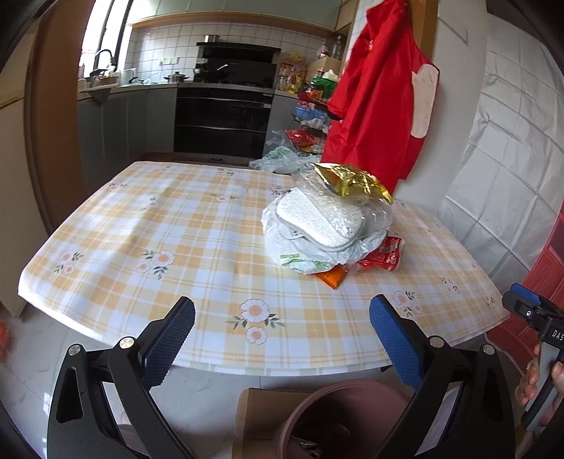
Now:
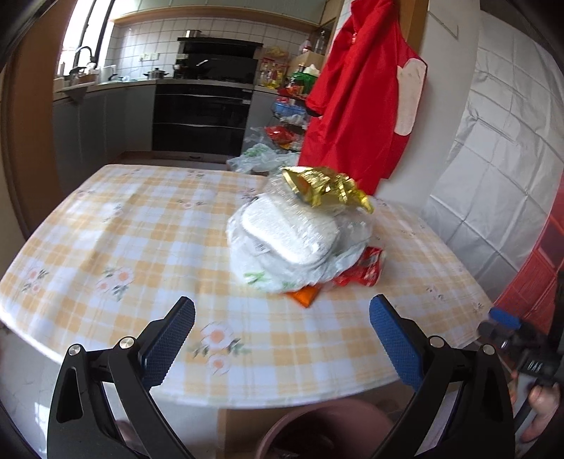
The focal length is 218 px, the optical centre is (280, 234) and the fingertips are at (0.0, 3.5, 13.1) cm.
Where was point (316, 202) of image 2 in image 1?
[344, 193]
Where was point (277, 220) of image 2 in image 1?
[309, 209]
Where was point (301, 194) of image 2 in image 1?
[331, 186]
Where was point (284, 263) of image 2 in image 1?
[316, 246]
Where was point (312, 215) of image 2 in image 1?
[340, 204]
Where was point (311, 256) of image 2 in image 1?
[340, 239]
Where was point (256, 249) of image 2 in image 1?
[291, 234]
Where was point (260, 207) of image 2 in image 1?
[293, 198]
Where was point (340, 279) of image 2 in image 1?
[365, 262]
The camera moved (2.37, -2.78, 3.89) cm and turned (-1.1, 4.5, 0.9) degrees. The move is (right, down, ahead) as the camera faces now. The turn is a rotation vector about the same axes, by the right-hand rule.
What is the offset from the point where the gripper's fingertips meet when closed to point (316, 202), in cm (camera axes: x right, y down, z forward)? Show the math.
Same point in image 1: (344, 193)
Lens distortion: too large to triangulate
Depth by eye ≈ 27.8 cm
Right of the camera = (x - centre x) * depth / focal length = (316 - 280) * 27.8 / 218 = 4.6 cm
Down from the camera = (y - centre y) * depth / focal length = (202 - 234) * 27.8 / 218 = -4.1 cm
Offset = (right, down, depth) - fingertips = (4.6, -4.1, 27.8) - (0.0, 3.5, 13.1) = (4.6, -7.6, 14.7) cm
If I closed now, would that point be between the fingertips? no
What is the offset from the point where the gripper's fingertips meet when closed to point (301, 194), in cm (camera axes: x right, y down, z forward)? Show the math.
Same point in image 1: (331, 186)
Lens distortion: too large to triangulate
Depth by eye ≈ 28.2 cm
Right of the camera = (x - centre x) * depth / focal length = (301 - 280) * 28.2 / 218 = 2.7 cm
Down from the camera = (y - centre y) * depth / focal length = (194 - 234) * 28.2 / 218 = -5.2 cm
Offset = (right, down, depth) - fingertips = (2.7, -5.2, 28.2) - (0.0, 3.5, 13.1) = (2.7, -8.7, 15.1) cm
If I closed now, would that point be between the fingertips? no
